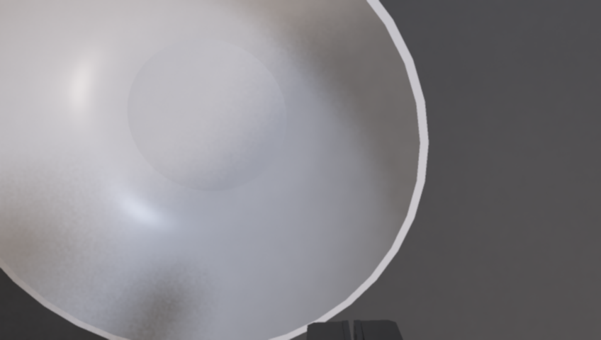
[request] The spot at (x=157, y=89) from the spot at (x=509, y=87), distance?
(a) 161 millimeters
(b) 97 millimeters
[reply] a
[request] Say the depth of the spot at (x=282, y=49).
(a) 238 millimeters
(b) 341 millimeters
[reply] a
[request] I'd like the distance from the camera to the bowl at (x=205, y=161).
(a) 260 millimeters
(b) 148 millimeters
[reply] a
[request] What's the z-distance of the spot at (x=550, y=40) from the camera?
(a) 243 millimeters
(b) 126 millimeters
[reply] a
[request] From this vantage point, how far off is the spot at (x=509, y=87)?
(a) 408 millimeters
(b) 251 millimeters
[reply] b
